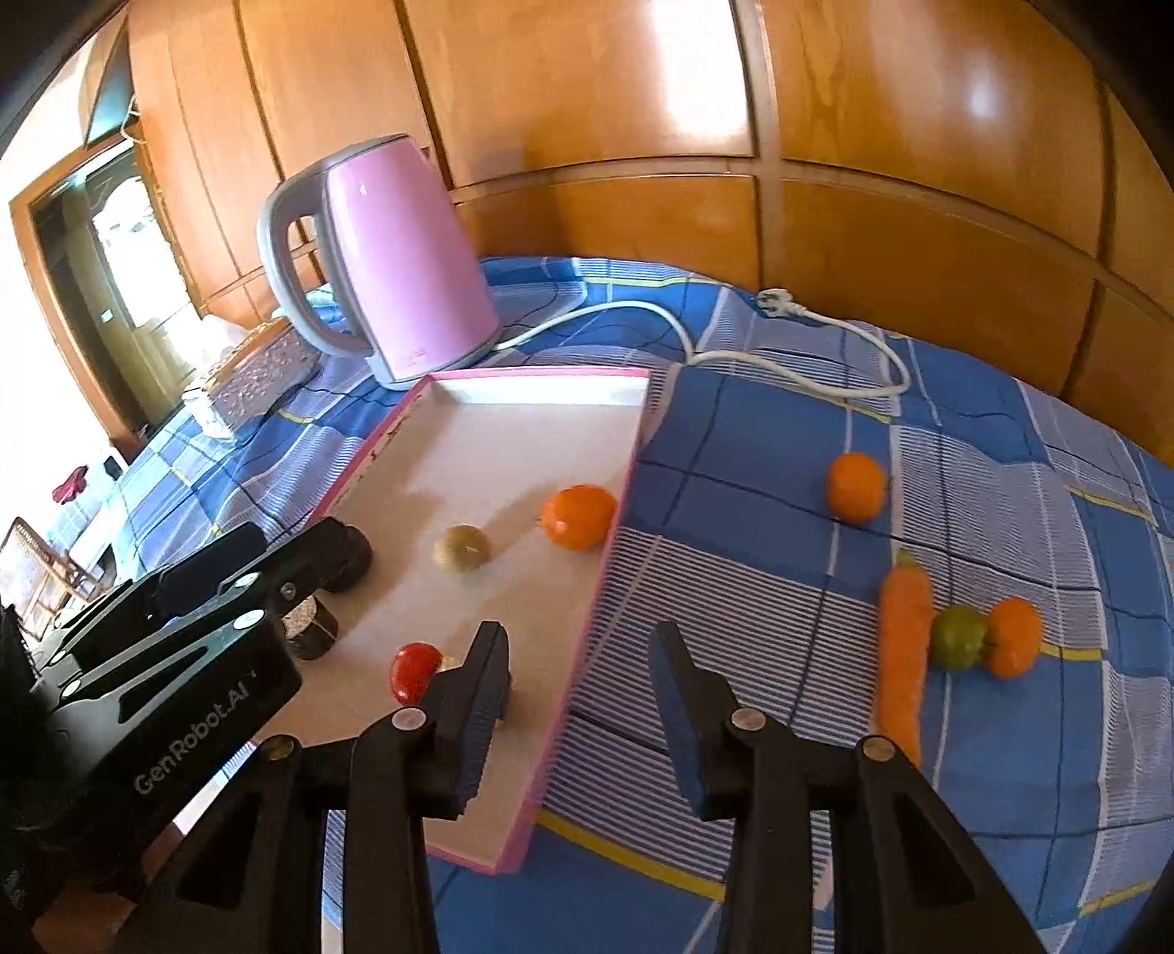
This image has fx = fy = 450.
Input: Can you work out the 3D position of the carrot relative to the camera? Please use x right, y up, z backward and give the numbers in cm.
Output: [15.0, -3.6, -16.3]
